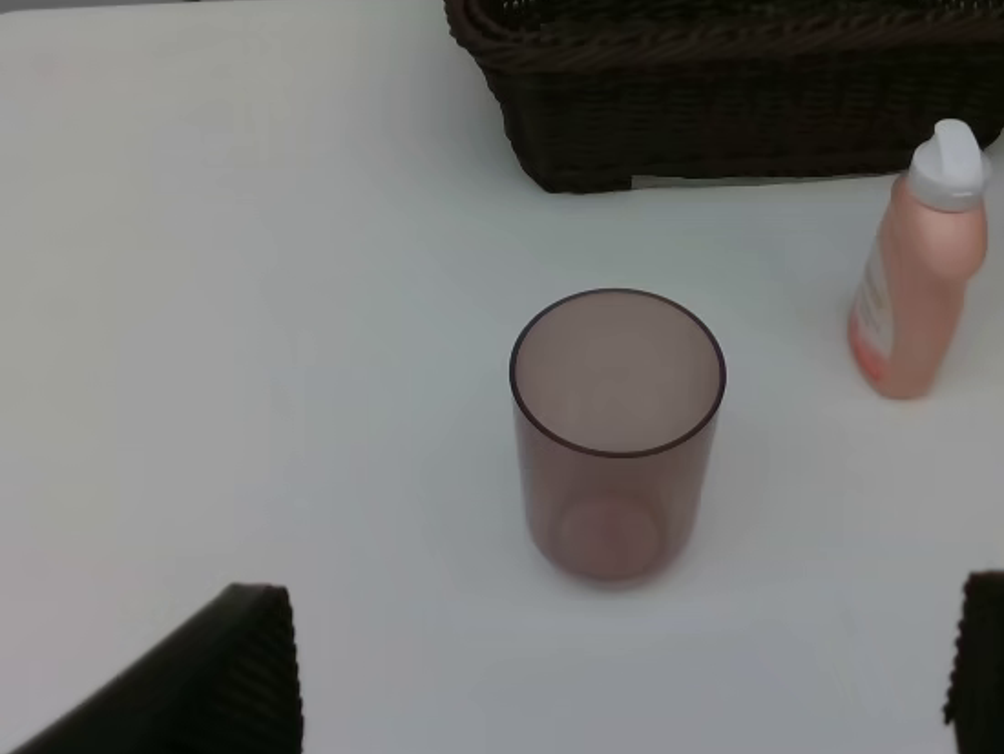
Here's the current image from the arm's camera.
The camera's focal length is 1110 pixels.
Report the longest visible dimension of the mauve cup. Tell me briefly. Maybe 109 mm.
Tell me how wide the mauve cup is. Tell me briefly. Approximately 62 mm.
